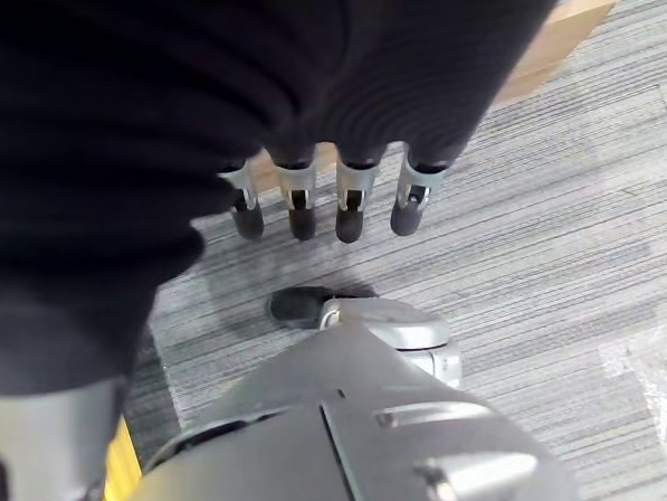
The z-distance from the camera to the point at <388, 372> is 0.163 m.
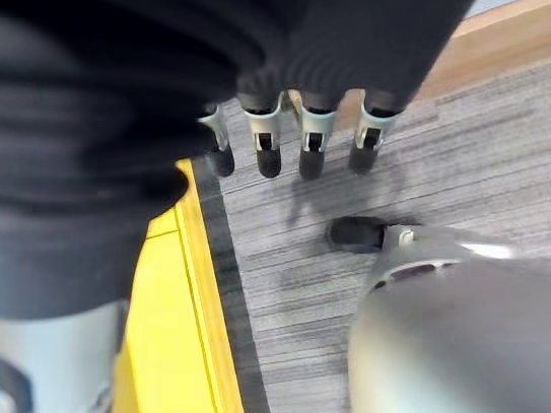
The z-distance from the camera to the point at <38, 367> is 0.097 m.
